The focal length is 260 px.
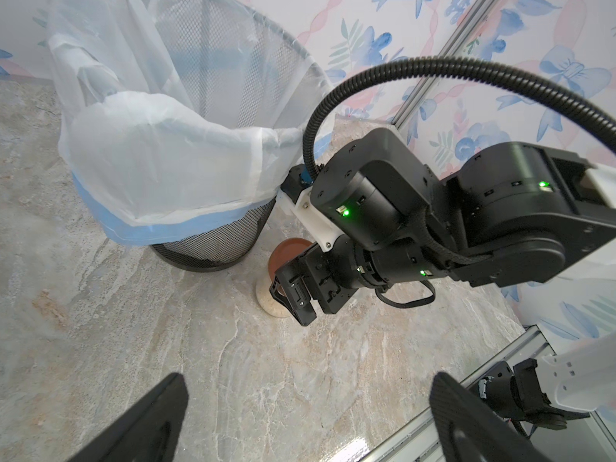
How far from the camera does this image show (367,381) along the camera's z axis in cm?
42.7

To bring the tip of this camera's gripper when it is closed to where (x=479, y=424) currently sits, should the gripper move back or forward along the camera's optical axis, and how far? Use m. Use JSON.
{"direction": "back", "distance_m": 0.026}

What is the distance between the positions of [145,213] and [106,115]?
7.4 centimetres

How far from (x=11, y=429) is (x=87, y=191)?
26.4 centimetres

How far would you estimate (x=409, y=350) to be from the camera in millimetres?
487

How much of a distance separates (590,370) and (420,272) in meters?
0.35

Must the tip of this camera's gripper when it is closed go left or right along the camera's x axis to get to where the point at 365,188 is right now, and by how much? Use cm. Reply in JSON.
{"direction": "right", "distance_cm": 3.4}

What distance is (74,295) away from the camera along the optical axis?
33.3 centimetres

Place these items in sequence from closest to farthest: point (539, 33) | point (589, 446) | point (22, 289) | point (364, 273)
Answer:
point (364, 273) < point (22, 289) < point (589, 446) < point (539, 33)

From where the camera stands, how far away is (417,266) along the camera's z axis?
193 millimetres

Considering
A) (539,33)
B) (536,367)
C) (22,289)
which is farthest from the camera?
(539,33)

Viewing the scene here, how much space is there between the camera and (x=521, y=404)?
429mm

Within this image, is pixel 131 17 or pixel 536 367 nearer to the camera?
pixel 131 17

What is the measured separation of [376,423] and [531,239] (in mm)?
380

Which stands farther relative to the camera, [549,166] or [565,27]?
[565,27]

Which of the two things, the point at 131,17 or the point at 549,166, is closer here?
the point at 549,166

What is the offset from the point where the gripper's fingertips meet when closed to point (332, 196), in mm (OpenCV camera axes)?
(14, -72, 68)

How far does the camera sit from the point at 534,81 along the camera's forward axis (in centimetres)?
11.5

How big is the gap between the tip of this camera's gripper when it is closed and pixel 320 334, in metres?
0.36

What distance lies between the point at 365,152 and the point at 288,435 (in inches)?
14.36

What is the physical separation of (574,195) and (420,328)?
431 millimetres

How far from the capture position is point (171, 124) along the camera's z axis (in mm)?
164

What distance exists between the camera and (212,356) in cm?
35.9

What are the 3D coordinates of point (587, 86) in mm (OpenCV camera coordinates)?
(604, -292, 558)

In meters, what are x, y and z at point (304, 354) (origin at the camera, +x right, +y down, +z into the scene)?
(-0.005, 0.184, 0.409)

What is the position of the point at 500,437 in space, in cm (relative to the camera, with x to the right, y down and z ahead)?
(4.8, 4.8, 6.3)

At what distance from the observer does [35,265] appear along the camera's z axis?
333 millimetres
